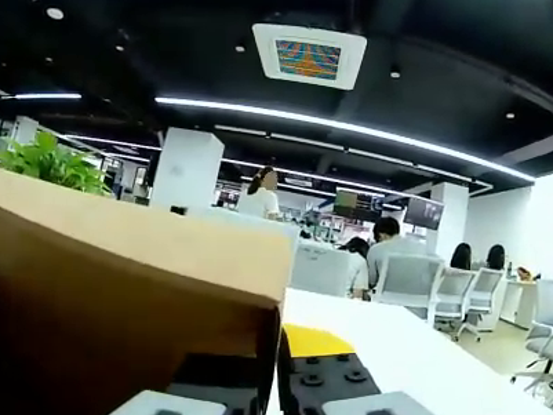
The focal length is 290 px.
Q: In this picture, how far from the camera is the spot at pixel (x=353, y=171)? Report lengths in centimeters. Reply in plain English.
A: The spot at pixel (x=353, y=171) sits 486.9 cm from the camera.
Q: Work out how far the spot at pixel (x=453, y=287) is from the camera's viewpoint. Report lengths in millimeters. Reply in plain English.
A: The spot at pixel (x=453, y=287) appears at a camera distance of 2354 mm.
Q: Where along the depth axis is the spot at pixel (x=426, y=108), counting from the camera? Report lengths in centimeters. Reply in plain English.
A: The z-distance from the camera to the spot at pixel (x=426, y=108) is 314.5 cm.
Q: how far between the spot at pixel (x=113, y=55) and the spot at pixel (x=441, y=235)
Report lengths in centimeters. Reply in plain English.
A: In the real scene, the spot at pixel (x=113, y=55) and the spot at pixel (x=441, y=235) are separated by 606.6 cm, point to point.
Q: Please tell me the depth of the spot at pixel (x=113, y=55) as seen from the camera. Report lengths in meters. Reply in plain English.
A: The spot at pixel (x=113, y=55) appears at a camera distance of 2.898 m.
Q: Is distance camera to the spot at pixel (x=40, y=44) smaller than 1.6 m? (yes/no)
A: no
